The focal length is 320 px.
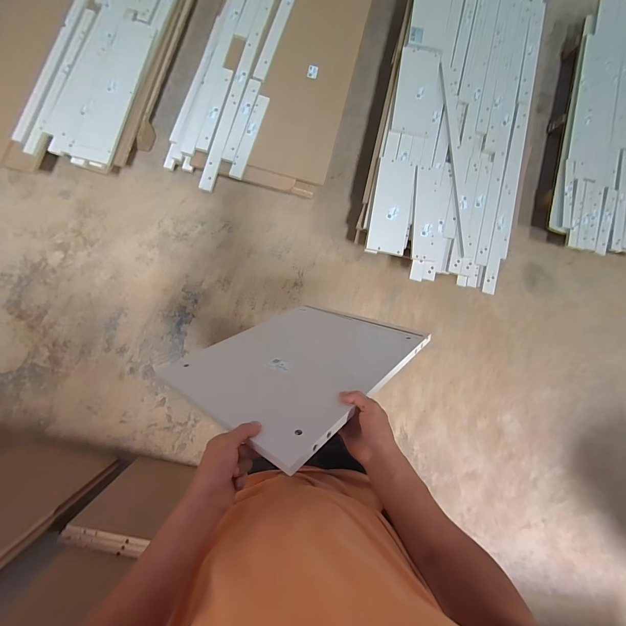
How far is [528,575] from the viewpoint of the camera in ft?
4.52

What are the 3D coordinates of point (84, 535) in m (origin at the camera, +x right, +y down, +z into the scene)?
(-0.674, 0.656, 0.928)

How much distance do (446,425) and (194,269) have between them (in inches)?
53.24

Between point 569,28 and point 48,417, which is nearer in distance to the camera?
point 48,417

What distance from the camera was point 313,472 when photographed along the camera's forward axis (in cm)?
54.5

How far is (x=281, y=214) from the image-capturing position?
148.5cm

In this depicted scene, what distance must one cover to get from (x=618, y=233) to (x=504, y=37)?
3.553ft

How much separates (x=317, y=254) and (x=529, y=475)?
4.568ft

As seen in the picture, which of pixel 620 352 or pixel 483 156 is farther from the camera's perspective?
pixel 620 352

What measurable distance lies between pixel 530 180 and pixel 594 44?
76.4 cm

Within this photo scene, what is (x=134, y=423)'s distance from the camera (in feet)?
4.51

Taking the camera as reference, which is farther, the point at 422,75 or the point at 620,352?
the point at 620,352

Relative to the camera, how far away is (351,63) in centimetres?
144.1

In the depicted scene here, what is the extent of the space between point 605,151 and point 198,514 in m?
2.23

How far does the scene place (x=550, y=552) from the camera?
136.9 centimetres

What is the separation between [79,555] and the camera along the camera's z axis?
90.1cm

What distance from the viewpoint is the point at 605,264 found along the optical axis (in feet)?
5.12

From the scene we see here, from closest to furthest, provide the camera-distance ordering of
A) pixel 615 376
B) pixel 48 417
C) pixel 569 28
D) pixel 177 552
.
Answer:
pixel 177 552, pixel 48 417, pixel 615 376, pixel 569 28

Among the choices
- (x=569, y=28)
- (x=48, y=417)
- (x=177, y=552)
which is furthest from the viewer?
(x=569, y=28)

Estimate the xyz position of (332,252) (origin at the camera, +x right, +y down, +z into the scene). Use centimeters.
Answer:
(9.4, -29.1, 151.1)

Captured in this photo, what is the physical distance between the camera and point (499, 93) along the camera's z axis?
143.5cm

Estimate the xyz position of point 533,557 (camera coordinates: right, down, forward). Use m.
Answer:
(0.957, 1.061, 1.367)

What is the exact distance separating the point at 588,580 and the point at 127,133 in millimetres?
2705
